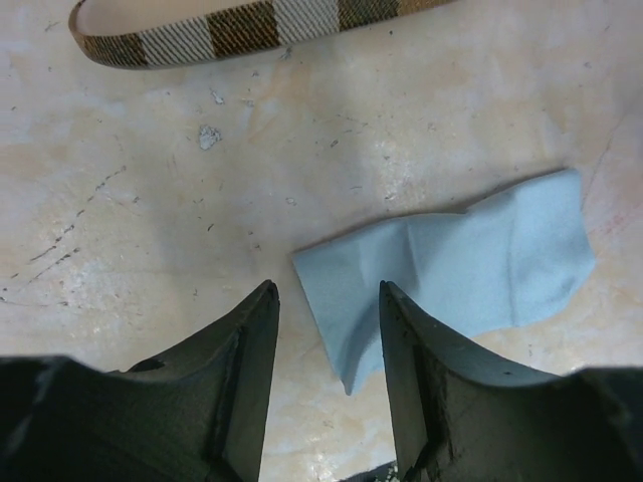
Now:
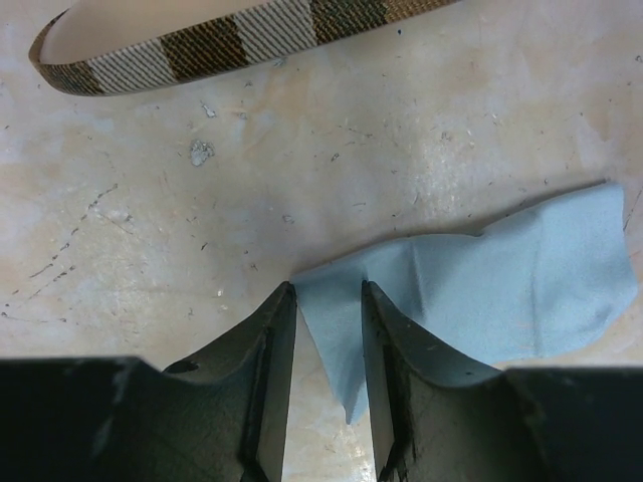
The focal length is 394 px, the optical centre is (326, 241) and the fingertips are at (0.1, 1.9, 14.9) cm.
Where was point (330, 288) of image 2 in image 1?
[329, 266]
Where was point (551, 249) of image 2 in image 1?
[523, 228]
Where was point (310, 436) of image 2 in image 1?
[310, 412]
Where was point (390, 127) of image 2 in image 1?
[383, 117]
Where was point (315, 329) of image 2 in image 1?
[316, 306]
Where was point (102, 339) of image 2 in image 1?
[105, 323]
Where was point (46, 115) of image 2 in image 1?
[56, 98]
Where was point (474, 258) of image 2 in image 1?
[460, 235]
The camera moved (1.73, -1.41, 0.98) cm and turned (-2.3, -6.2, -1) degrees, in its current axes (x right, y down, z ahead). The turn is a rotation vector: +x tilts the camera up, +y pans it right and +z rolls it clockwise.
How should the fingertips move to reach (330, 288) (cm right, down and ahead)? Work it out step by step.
Match in image 1: (329, 266)
Lens distortion: small
Corrected for the turn = (329, 266) rotated by (2.3, 6.2, 1) degrees = (371, 251)
Parallax in x = 371 - 330 = 41 px
Pixels from centre = 371 - 326 = 45 px
Depth = (focal length * move right - pixels from centre * move ahead) / parallax = (394 * 1.73 - 45 * 0.98) / 41 = (681.62 - 44.1) / 41 = 637.52 / 41 = 15.5 cm
Right of the camera = (x - centre x) * depth / focal length = (330 - 326) * 15.5 / 394 = 0.2 cm
Down from the camera = (y - centre y) * depth / focal length = (288 - 241) * 15.5 / 394 = 1.8 cm
Offset = (right, down, depth) - fingertips = (0.2, 1.8, 15.5) - (0.1, 1.9, 14.9) = (0.1, -0.1, 0.6) cm
Would closing now pinch that exact spot? yes
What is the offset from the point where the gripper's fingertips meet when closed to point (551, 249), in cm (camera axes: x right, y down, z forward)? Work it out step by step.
Match in image 1: (523, 228)
Lens distortion: small
Corrected for the turn = (523, 228) rotated by (2.3, 6.2, 1) degrees = (580, 215)
Parallax in y = 215 - 249 = -34 px
Pixels from centre = 215 - 241 = -26 px
Depth = (focal length * move down - pixels from centre * move ahead) / parallax = (394 * (-1.41) - (-26) * 0.98) / (-34) = (-555.54 - (-25.48)) / (-34) = -530.06 / (-34) = 15.6 cm
Right of the camera = (x - centre x) * depth / focal length = (551 - 326) * 15.6 / 394 = 8.9 cm
Down from the camera = (y - centre y) * depth / focal length = (249 - 241) * 15.6 / 394 = 0.3 cm
Offset = (right, down, depth) - fingertips = (8.9, 0.3, 15.6) - (0.1, 1.9, 14.9) = (8.8, -1.6, 0.7) cm
Would closing now pinch that exact spot? no
